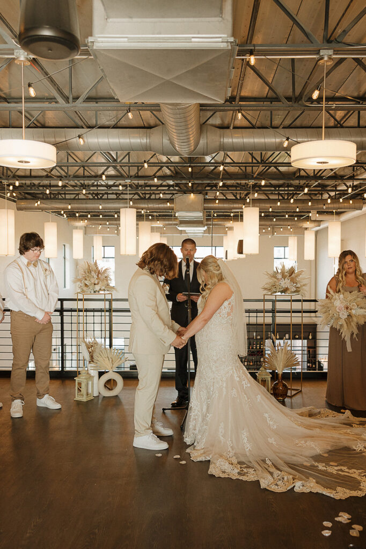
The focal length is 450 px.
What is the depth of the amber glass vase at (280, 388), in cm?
575.4
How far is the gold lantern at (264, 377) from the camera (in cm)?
579.7
